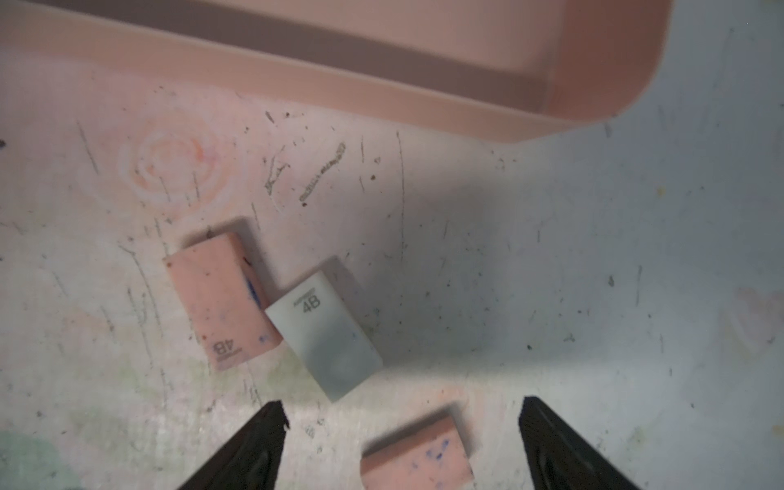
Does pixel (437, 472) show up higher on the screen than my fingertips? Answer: No.
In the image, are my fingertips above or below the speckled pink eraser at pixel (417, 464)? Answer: The fingertips appear above the speckled pink eraser at pixel (417, 464) in the image.
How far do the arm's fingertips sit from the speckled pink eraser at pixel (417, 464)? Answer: Something like 4.2 cm.
